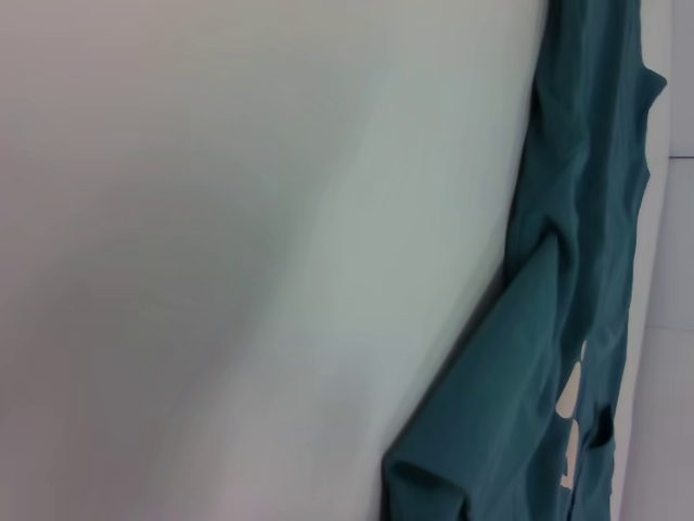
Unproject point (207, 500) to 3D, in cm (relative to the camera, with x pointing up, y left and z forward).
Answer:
(-4.4, 2.5, 12.5)

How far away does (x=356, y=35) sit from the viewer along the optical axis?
16.1 cm

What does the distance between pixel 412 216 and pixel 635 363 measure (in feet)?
3.04

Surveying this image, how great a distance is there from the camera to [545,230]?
0.980ft

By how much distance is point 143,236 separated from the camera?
0.10 m

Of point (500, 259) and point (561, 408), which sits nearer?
point (500, 259)

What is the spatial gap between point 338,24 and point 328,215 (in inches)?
1.72

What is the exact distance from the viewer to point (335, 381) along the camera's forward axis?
0.17 meters

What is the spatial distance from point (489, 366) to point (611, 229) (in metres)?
0.42

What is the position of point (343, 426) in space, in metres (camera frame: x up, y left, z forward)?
(-0.041, -0.001, 0.170)

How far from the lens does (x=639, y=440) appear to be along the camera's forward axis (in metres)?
1.03

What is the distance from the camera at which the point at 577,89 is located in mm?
320

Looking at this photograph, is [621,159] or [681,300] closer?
[621,159]

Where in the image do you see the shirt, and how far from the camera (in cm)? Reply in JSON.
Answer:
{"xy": [587, 217], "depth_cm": 42.6}

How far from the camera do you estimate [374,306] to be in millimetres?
182

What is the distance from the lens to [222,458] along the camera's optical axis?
0.419 ft

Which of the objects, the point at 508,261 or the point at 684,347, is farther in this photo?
the point at 684,347

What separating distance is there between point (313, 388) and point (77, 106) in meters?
0.09
